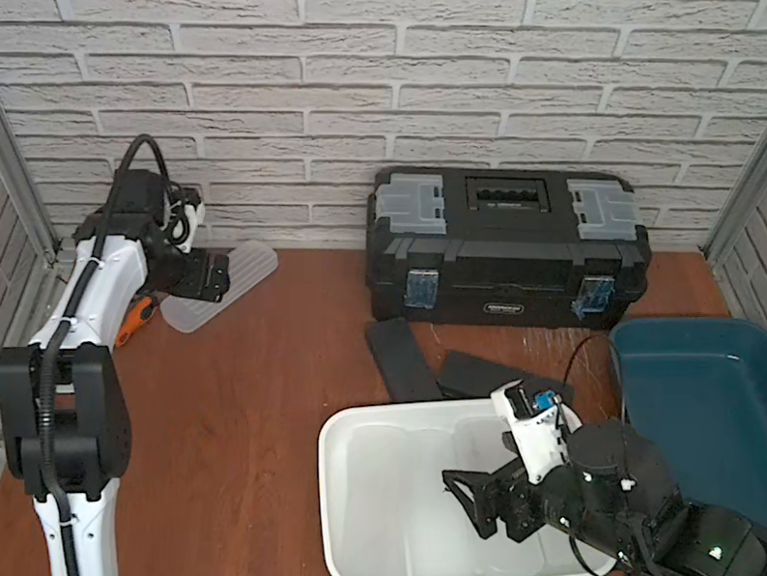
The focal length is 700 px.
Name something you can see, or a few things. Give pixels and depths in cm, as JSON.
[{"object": "long black pencil case", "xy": [406, 377], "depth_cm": 104.3}, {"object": "black plastic toolbox", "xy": [463, 245], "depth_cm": 99.4}]
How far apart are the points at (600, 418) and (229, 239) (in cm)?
69.5
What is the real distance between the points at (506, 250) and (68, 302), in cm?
60.3
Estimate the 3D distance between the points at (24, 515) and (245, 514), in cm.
29.1
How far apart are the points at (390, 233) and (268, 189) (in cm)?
27.9
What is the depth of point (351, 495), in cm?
91.0
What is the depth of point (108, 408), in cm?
59.6
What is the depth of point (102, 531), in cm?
63.2
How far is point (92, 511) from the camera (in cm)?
61.6
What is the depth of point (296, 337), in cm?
111.7
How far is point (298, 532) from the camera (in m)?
0.92
